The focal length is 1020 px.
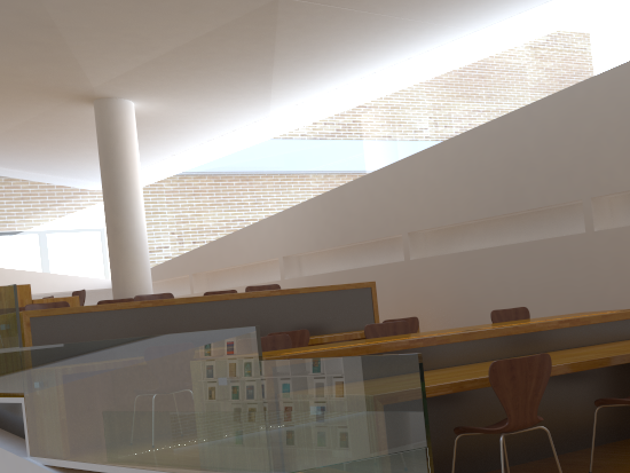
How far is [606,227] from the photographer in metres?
8.00

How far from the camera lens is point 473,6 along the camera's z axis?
325 inches

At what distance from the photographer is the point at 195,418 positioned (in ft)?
17.5

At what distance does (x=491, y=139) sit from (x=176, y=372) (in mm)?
4295

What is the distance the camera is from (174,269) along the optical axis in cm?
1370

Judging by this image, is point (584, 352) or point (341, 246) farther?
point (341, 246)

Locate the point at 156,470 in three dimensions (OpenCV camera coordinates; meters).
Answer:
(-0.90, 1.33, 5.68)

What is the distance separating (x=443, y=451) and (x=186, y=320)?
3.00 meters

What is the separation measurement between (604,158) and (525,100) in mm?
1058

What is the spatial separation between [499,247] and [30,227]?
325 inches

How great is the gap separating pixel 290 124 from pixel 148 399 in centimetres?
620

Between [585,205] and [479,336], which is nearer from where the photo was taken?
[479,336]

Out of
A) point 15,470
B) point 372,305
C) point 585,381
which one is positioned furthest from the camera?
point 372,305

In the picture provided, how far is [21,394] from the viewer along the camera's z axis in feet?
23.7

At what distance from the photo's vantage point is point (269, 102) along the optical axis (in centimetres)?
1097

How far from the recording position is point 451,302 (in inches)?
364

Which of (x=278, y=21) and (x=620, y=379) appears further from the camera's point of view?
(x=278, y=21)

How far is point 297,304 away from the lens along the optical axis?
8457 millimetres

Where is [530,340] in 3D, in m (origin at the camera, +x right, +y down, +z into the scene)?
(1.27, 0.61, 5.97)

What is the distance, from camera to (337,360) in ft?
14.5

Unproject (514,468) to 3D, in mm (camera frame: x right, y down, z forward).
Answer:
(1111, 1292, 5598)

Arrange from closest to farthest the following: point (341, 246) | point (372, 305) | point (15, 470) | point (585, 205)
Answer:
point (15, 470)
point (585, 205)
point (372, 305)
point (341, 246)

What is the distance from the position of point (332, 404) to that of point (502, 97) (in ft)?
16.4
